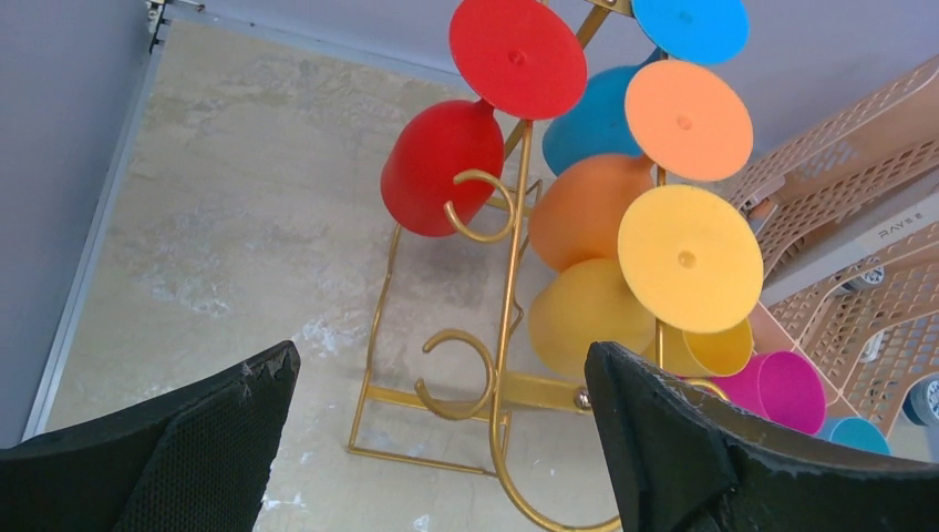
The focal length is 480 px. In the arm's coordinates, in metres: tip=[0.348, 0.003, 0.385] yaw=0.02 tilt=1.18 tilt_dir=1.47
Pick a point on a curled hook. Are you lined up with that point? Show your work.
Curled hook: pixel (471, 174)
Going straight down, the gripper lands at: (362, 406)
Offset right in the image: about 0.040 m
Offset up in the image: about 0.133 m
Image right, in the arm's axes = (cos(yaw), sin(yaw)) = (cos(0.02), sin(0.02)) = (1.000, 0.020)
Image up, in the arm's axes = (-sin(yaw), cos(yaw)) = (-0.020, 1.000)
Move = offset right * image right + offset up * image up = 0.040 * (1.000, 0.020) + 0.133 * (-0.020, 1.000) = (0.037, 0.134) m
Goal = tip + move = (0.348, 0.003) + (0.037, 0.134) = (0.385, 0.137) m
Length of the move = sqrt(0.037^2 + 0.134^2) = 0.139 m
Lined up (within 0.02 m)? 0.139 >= 0.02, so no
